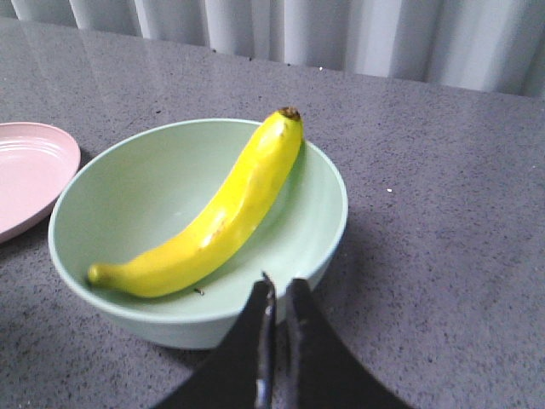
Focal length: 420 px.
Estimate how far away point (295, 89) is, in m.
0.597
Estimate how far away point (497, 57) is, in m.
0.547
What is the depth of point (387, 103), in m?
0.562
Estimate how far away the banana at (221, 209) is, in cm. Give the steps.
Actual size ≈ 17.0 cm
Edges: (124, 292), (301, 143)
Size in pixels = √((301 − 124)² + (292 − 143)²) = 231 px
Depth = focal length × actual size / size in pixels = 420 × 17.0 / 231 = 30.9 cm
